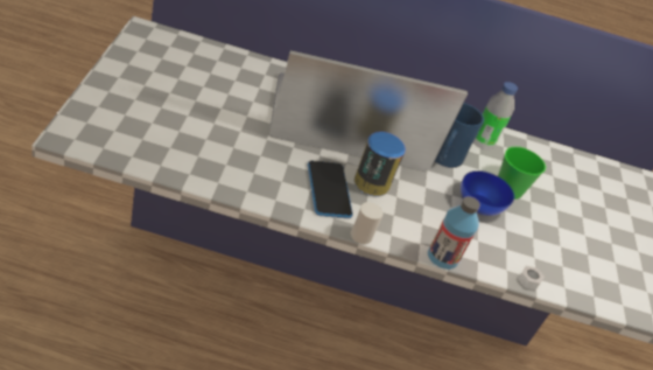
From the lens, the nut at (531, 278) is about 139 cm away.
The depth of the laptop at (360, 109) is 147 cm.
The estimated depth of the surface at (369, 145) from the camera is 143 cm.
Measured point to point, the nut at (531, 278) and the bottle at (496, 117) are 40 cm apart.
Measured from the camera, the bottle at (496, 117) is 164 cm away.
